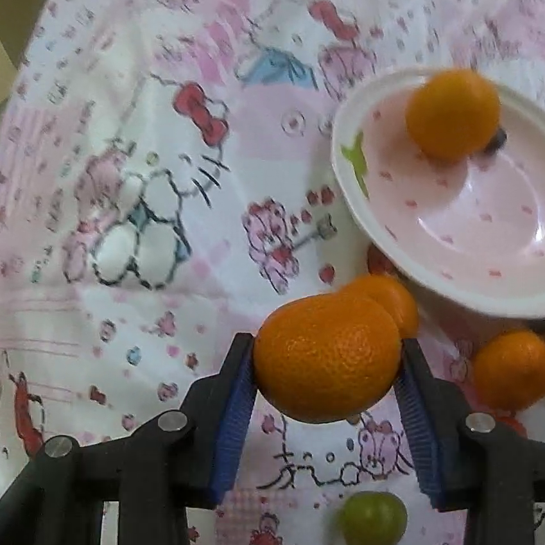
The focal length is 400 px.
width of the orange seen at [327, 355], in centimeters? 4.1 cm
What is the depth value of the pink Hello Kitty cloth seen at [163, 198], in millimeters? 188 mm
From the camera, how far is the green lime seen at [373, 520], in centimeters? 13.7 cm
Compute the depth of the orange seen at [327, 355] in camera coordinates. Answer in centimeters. 9.9 cm
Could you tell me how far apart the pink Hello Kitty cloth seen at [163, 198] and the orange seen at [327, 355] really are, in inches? 5.2 in
